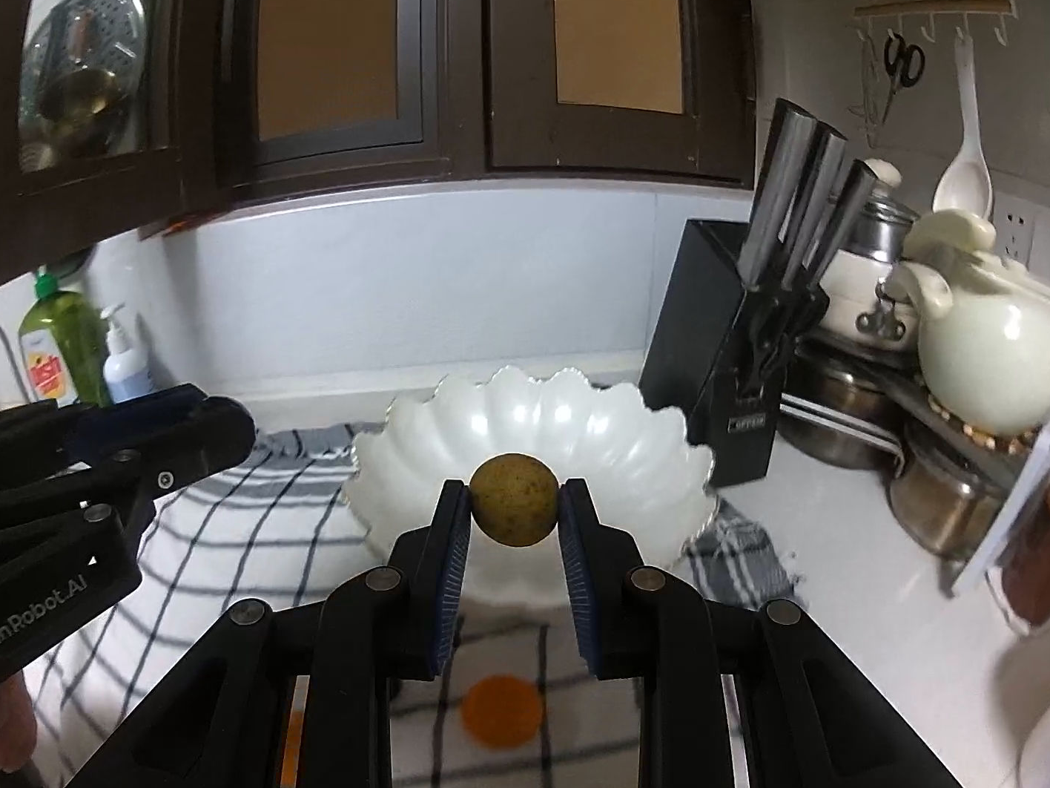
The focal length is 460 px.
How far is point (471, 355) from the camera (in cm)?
50.9
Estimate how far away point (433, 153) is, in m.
0.534
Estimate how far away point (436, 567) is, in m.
0.084
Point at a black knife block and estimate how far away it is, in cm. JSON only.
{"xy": [698, 355], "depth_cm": 36.6}
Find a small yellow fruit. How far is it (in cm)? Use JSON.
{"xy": [513, 489], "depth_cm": 11.8}
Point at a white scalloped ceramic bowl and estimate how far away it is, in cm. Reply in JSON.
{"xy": [645, 475], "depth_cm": 37.9}
